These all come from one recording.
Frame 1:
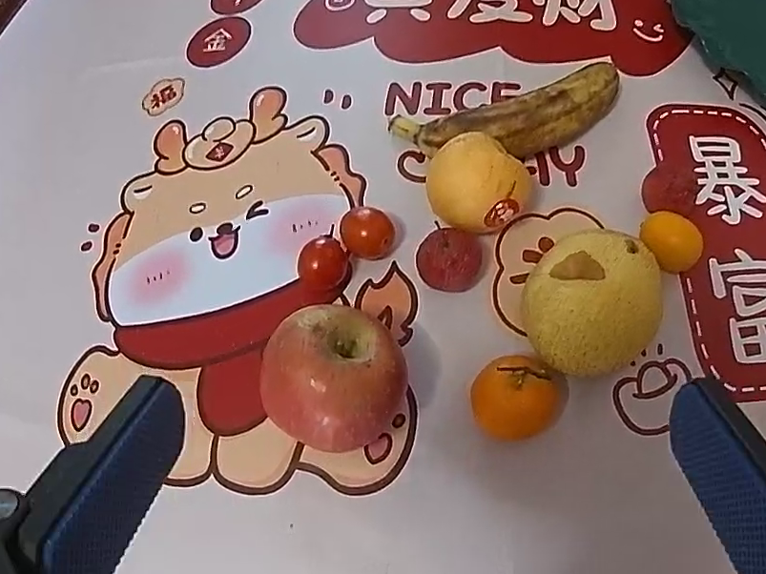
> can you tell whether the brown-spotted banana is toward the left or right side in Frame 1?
right
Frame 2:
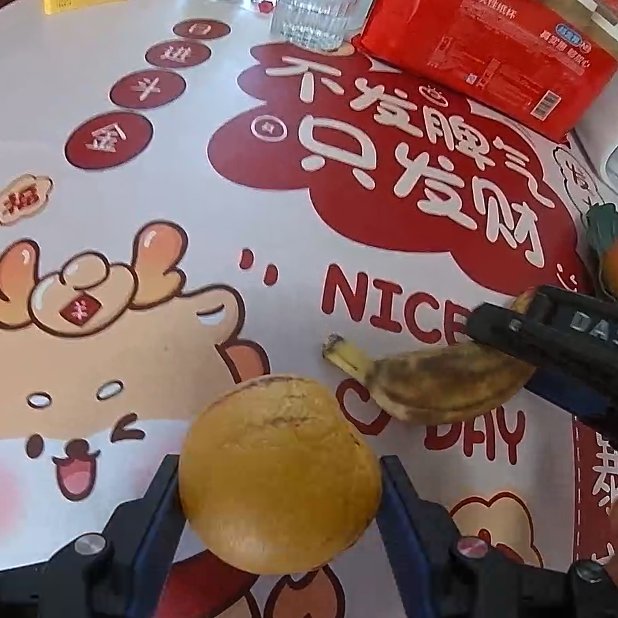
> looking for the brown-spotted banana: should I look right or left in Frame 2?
right
